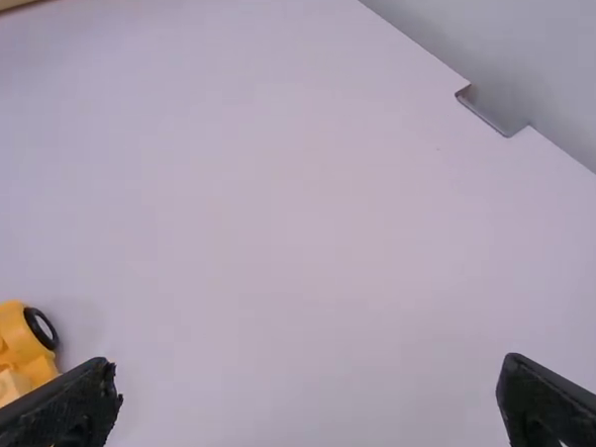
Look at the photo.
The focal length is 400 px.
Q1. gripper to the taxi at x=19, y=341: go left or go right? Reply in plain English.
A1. Aligning the TCP with the taxi at x=19, y=341 requires a shift to the left.

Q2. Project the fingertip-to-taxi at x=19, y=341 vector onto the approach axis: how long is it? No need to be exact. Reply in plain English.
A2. In the gripper's forward direction, the gap from the tips to the taxi at x=19, y=341 measures 3in.

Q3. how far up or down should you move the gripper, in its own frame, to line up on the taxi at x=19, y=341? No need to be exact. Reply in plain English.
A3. The TCP, moving up or down in the gripper's frame to center on the taxi at x=19, y=341, needs to go 3in down.

